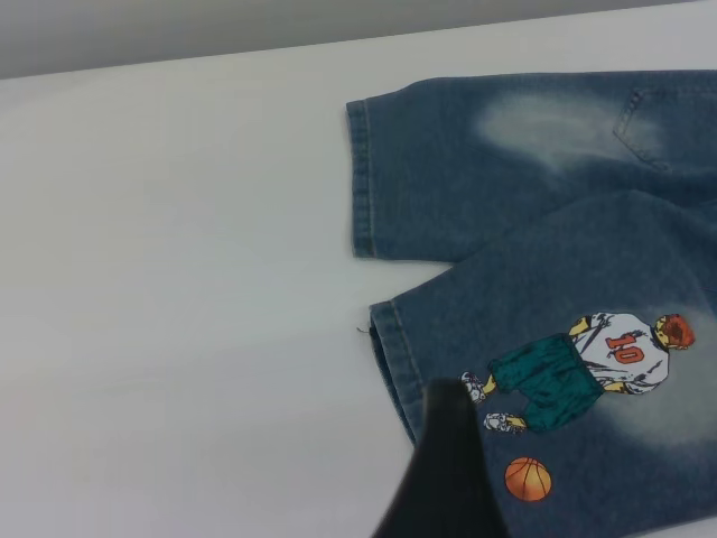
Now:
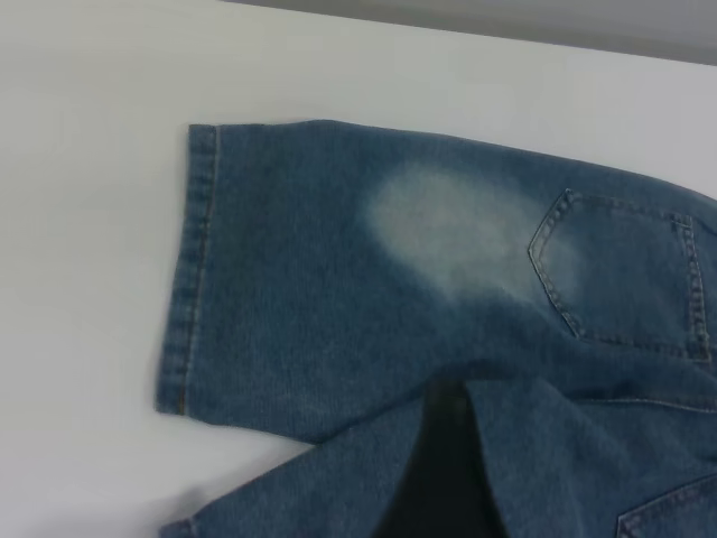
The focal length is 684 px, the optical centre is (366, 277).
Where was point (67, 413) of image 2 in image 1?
[298, 264]
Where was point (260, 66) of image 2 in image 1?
[386, 65]
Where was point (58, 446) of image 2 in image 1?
[296, 282]
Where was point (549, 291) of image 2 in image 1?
[637, 152]
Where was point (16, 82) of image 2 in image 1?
[234, 101]
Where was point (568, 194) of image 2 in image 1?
[637, 91]
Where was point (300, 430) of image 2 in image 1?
[456, 252]
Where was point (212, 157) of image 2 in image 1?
[364, 117]
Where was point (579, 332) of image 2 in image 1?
[668, 170]
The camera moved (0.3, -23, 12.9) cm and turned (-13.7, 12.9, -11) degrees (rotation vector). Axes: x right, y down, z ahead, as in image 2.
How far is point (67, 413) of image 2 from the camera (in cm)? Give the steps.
Match in image 1: (298, 264)
Lens distortion: small
Without the rotation = (298, 264) rotated by (13.7, -12.9, 11) degrees = (151, 62)
Shift in y = 62 - 413 = -351 px
Pixels from centre = 62 - 277 = -215 px
Depth = (focal length × move down - pixels from centre × move ahead) / shift = (684 × (-23) - (-215) × 12.9) / (-351) = (-15732 - (-2773.5)) / (-351) = -12958.5 / (-351) = 36.9 cm
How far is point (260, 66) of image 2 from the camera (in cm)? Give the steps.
Match in image 1: (386, 65)
Lens distortion: small
Without the rotation = (386, 65) rotated by (13.7, -12.9, 11) degrees = (287, -143)
Shift in y = -143 - 66 = -209 px
Pixels from centre = -143 - 277 = -420 px
Depth = (focal length × move down - pixels from centre × move ahead) / shift = (684 × (-23) - (-420) × 12.9) / (-209) = (-15732 - (-5418)) / (-209) = -10314 / (-209) = 49.3 cm
